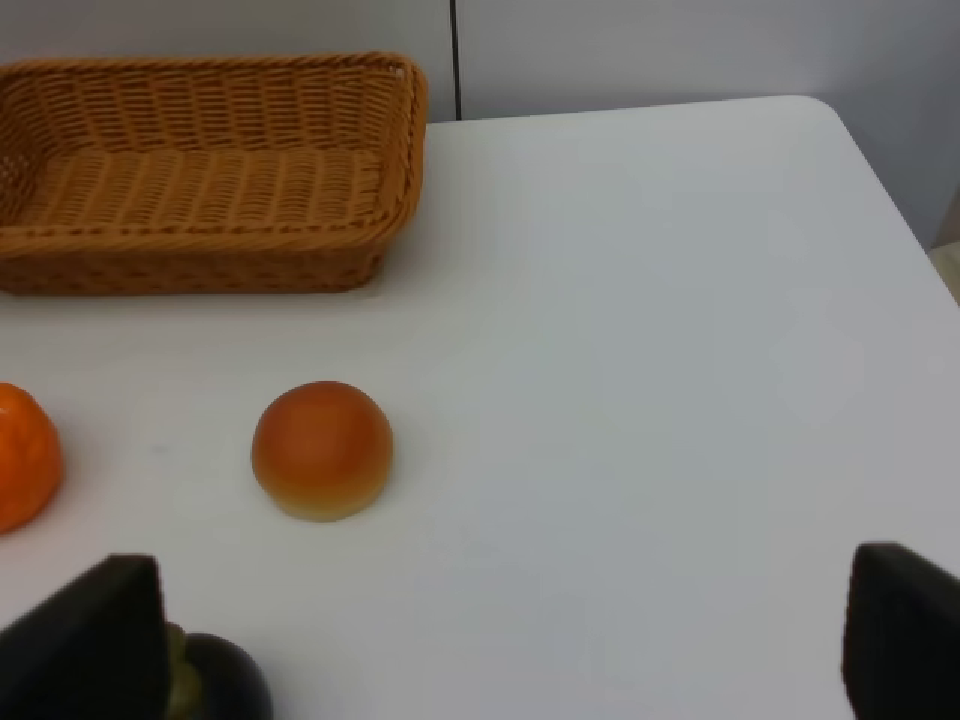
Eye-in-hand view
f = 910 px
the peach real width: 6.4 centimeters
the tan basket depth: 52.5 centimeters
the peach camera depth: 41.2 centimeters
